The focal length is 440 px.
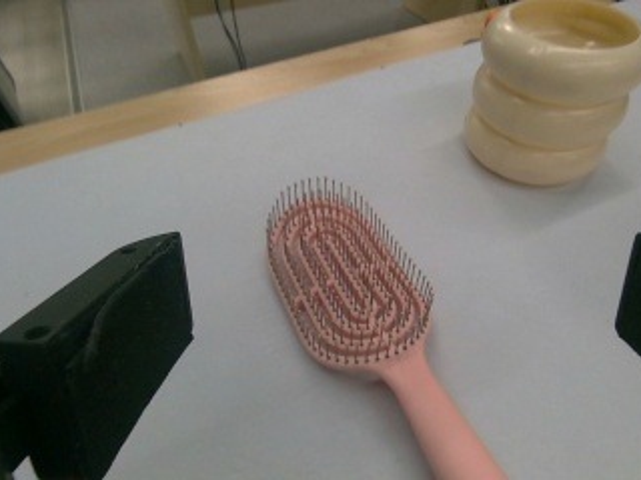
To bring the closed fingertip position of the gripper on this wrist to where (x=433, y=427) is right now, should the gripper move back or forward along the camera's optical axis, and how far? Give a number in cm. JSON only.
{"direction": "forward", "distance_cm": 7.3}

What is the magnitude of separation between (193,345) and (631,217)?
0.29 meters

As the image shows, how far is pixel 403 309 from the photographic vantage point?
234 mm

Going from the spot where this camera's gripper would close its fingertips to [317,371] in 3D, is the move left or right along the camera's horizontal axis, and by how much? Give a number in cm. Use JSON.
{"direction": "left", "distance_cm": 2.0}

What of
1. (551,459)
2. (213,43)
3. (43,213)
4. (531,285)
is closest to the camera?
(551,459)

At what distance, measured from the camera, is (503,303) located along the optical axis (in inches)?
9.61

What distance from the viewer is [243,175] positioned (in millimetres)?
334

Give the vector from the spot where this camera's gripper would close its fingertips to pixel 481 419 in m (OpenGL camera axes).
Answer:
(0.059, -0.084, -0.093)

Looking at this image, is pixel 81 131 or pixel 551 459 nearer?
pixel 551 459

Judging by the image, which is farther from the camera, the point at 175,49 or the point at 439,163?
the point at 175,49

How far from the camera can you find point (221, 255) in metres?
0.28

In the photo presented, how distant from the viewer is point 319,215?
0.28 metres

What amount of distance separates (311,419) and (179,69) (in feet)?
6.56

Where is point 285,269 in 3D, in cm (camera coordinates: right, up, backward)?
(-2.0, -1.7, -25.9)

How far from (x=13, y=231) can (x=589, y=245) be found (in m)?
0.38

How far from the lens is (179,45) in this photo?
6.116 ft

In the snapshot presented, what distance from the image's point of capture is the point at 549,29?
291 mm

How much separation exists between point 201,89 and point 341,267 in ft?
0.96

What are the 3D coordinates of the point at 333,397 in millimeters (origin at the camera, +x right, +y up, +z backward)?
(7, -78, -217)

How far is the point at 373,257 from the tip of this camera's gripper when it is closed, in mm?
152

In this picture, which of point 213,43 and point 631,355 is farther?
point 213,43

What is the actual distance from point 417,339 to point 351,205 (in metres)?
0.12

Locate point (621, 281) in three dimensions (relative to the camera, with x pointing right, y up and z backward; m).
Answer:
(0.183, -0.025, -0.248)

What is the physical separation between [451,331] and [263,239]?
13.2cm

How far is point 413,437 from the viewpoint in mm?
200

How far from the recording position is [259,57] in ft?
6.17

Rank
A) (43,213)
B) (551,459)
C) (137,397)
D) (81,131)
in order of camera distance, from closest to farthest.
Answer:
(137,397)
(551,459)
(43,213)
(81,131)
